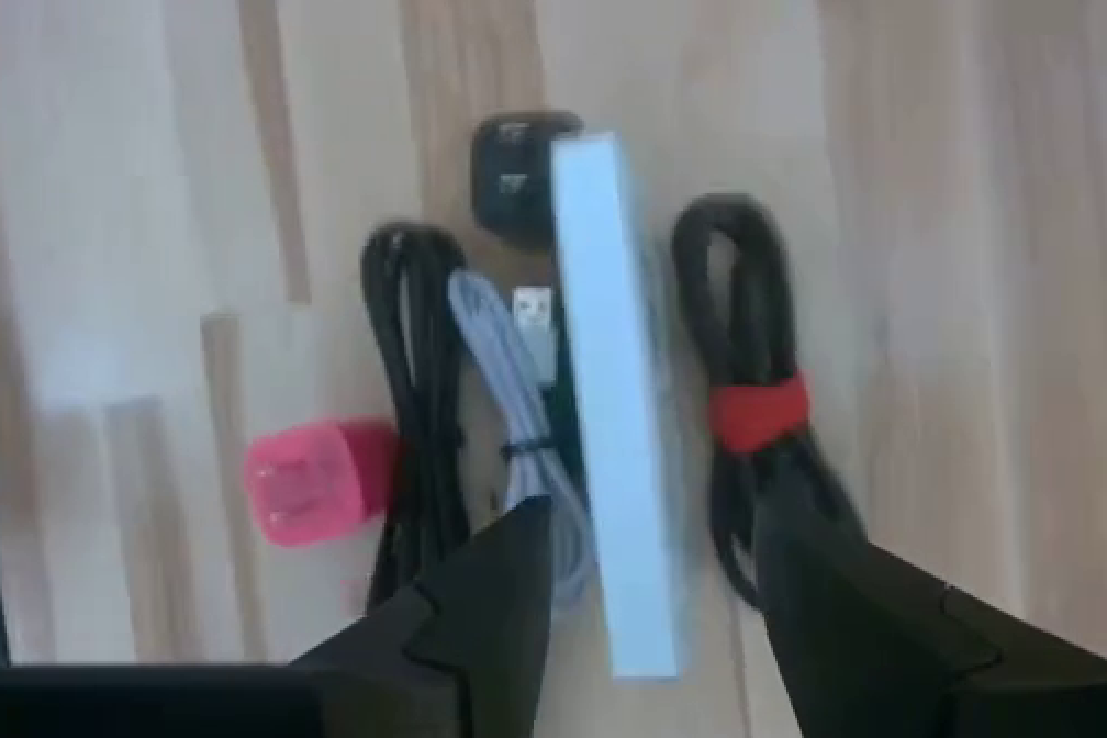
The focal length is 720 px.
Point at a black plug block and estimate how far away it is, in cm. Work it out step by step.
Position in the image: (510, 154)
Endpoints: (501, 239), (532, 113)
Size in pixels = sqrt((532 - 501)^2 + (239 - 113)^2) = 130 px
Actual size ≈ 3.5 cm
Depth = focal length * actual size / size in pixels = 720 * 3.5 / 130 = 19.4 cm
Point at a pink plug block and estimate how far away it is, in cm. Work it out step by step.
Position in the image: (319, 464)
Endpoints: (249, 497), (391, 465)
Size in pixels = sqrt((391 - 249)^2 + (497 - 465)^2) = 146 px
Actual size ≈ 4.2 cm
Depth = focal length * actual size / size in pixels = 720 * 4.2 / 146 = 20.7 cm
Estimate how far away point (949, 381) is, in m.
0.222
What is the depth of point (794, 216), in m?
0.227
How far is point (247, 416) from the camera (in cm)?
25.5
